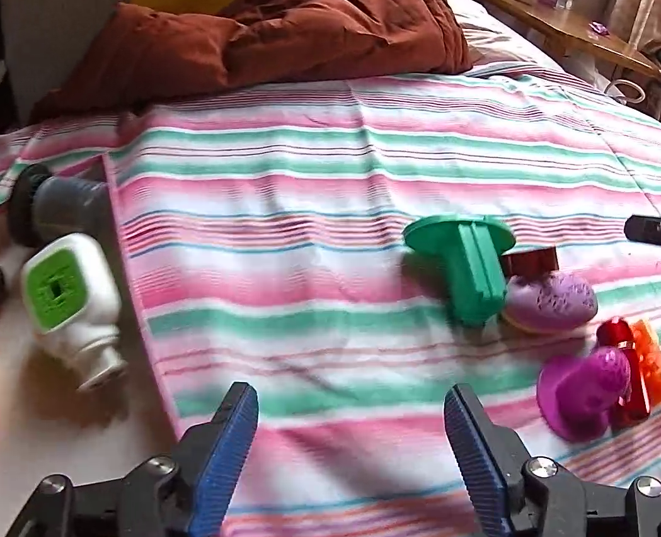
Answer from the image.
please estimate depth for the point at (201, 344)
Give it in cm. 18.7 cm
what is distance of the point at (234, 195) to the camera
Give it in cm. 26.7 cm
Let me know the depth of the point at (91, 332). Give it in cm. 15.8 cm
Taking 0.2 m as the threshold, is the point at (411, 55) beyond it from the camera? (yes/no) yes
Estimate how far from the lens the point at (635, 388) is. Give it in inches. 6.6 in
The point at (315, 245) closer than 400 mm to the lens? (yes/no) yes
